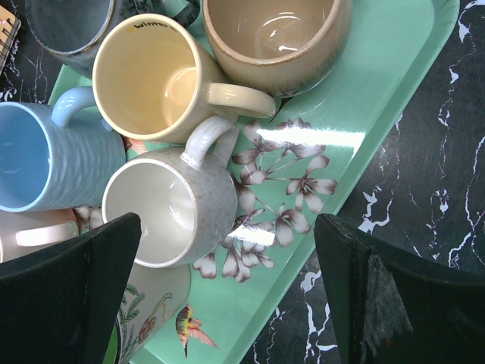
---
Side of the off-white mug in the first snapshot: left.
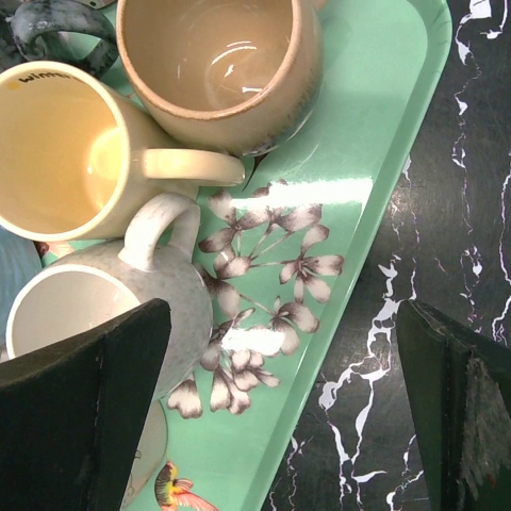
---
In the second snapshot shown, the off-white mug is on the left.
